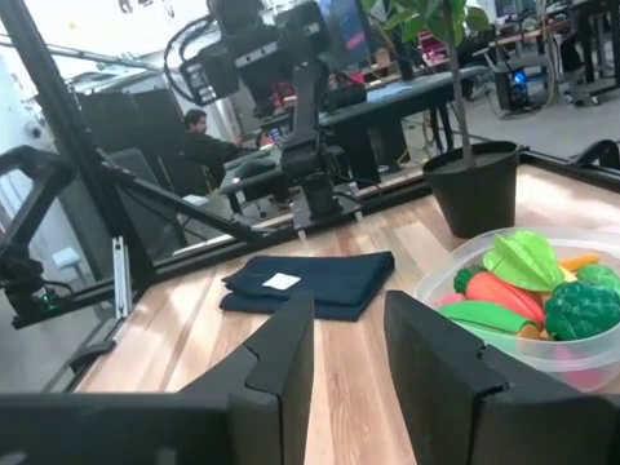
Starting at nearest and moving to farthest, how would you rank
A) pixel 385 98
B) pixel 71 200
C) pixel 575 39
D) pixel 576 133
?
pixel 385 98 → pixel 71 200 → pixel 576 133 → pixel 575 39

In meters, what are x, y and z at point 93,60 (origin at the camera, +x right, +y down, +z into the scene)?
(-2.132, -1.698, 4.124)

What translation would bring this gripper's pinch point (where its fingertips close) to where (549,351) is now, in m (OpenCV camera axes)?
(0.141, 0.056, 0.154)

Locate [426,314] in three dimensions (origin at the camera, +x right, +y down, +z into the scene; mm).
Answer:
(25, 18, 90)

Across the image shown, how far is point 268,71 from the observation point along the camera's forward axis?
53.0 cm

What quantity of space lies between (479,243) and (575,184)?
27.4 centimetres

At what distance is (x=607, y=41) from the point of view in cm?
483.3

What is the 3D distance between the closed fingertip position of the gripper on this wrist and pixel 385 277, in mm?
419

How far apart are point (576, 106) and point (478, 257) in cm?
521.0

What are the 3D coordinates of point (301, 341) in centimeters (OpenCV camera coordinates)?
(-0.2, 2.0, 7.7)

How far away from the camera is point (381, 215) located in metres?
0.74

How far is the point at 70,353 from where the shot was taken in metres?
2.71

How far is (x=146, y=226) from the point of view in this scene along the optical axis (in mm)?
843

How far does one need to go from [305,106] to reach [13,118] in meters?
4.12

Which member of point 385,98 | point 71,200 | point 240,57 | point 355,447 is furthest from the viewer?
point 71,200

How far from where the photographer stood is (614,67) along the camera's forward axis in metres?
4.66

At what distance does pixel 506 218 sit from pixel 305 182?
34.5 cm

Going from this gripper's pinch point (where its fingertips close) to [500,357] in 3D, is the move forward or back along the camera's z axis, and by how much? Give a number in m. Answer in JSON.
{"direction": "back", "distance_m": 0.040}

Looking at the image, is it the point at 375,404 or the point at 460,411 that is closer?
the point at 460,411

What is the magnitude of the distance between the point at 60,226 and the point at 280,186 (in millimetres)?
1333

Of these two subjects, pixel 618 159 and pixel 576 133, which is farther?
pixel 576 133

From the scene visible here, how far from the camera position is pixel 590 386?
27.7 cm

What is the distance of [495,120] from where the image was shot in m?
5.09

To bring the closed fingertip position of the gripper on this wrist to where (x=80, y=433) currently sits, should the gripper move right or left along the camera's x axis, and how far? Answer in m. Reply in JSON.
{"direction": "left", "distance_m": 0.031}

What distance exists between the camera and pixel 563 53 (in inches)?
194.47

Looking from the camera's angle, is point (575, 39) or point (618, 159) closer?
point (618, 159)

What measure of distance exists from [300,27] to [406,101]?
2.323 ft
